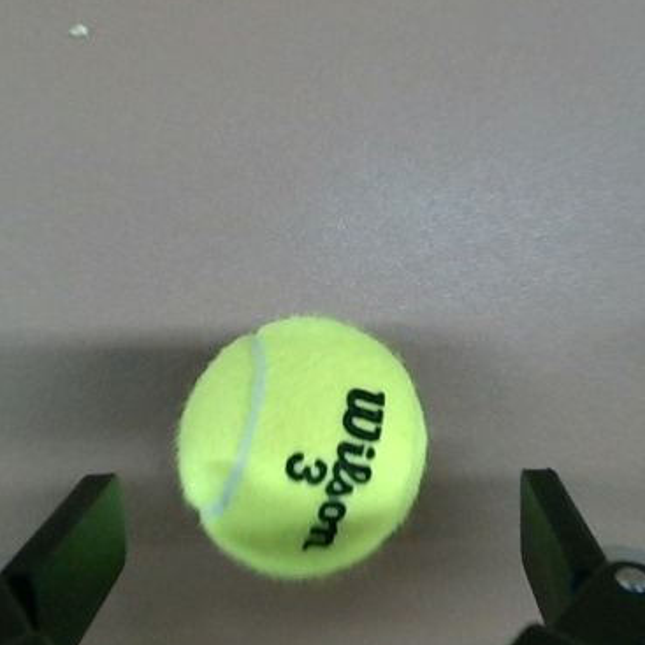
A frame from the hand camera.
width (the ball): 6.5 centimetres.
